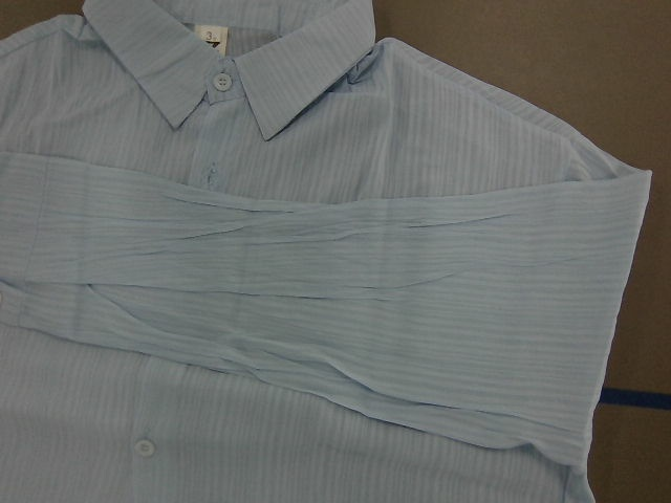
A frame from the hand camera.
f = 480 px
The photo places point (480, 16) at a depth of 0.344 metres.
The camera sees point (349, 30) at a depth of 0.337 metres.
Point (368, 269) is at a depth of 0.324 metres.
